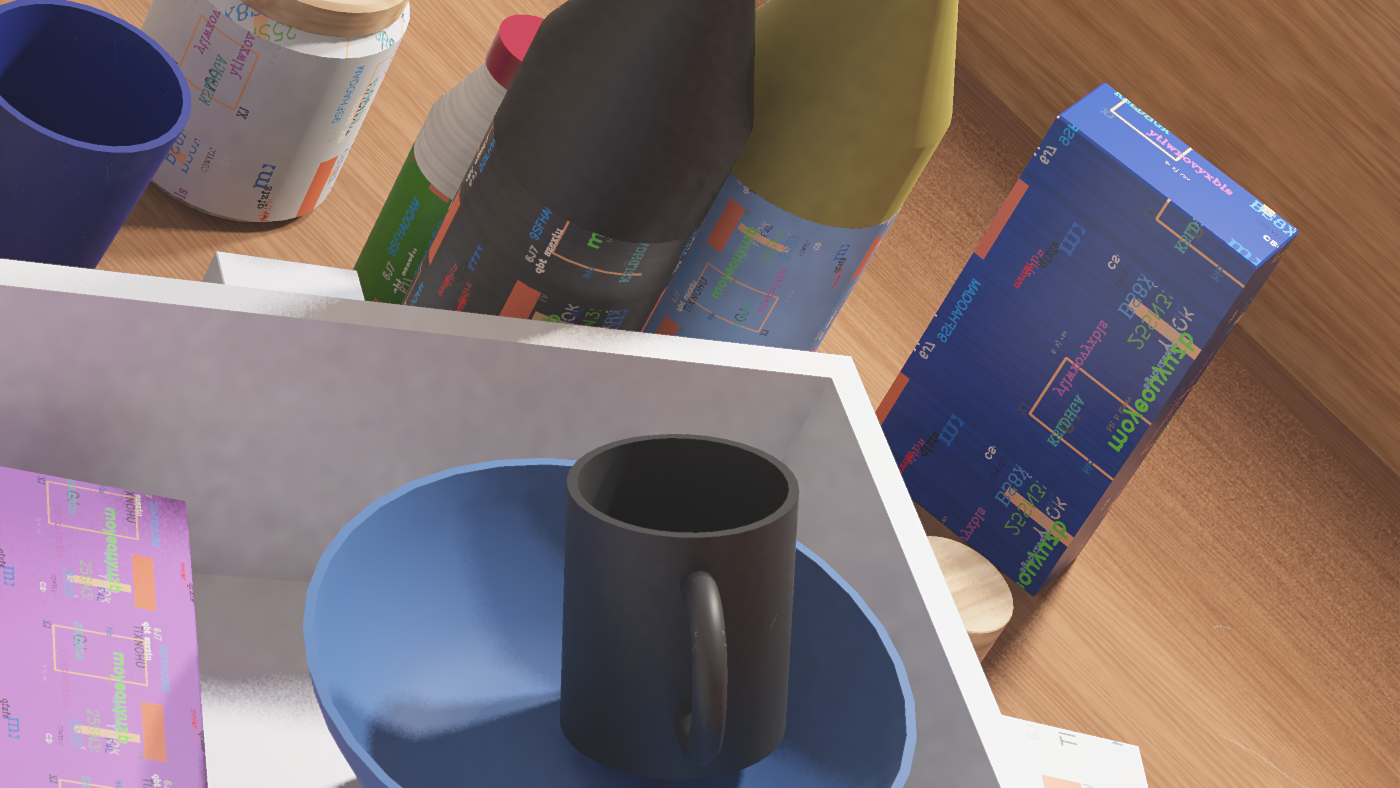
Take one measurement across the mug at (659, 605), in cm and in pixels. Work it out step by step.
Actual size ≈ 6.7 cm
Opposite edges: (563, 603), (791, 609)
Apparent size = √((791 − 563)² + (609 − 603)²) = 228 px
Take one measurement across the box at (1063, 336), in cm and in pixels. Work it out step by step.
Actual size ≈ 9.2 cm
Opposite edges: (964, 268), (1175, 412)
Apparent size = √((1175 − 964)² + (412 − 268)²) = 255 px
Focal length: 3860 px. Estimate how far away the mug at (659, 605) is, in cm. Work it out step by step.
Depth = focal length × actual size ÷ apparent size = 3860 × 6.7 ÷ 228 = 113.4 cm
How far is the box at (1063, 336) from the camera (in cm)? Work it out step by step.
Depth = focal length × actual size ÷ apparent size = 3860 × 9.2 ÷ 255 = 139.3 cm
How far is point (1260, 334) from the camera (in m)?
1.617
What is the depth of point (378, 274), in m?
1.348
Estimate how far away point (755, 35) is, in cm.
127.1
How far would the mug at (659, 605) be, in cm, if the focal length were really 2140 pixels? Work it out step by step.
Depth = focal length × actual size ÷ apparent size = 2140 × 6.7 ÷ 228 = 62.9 cm
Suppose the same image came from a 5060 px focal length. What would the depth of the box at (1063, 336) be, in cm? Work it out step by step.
Depth = focal length × actual size ÷ apparent size = 5060 × 9.2 ÷ 255 = 182.6 cm
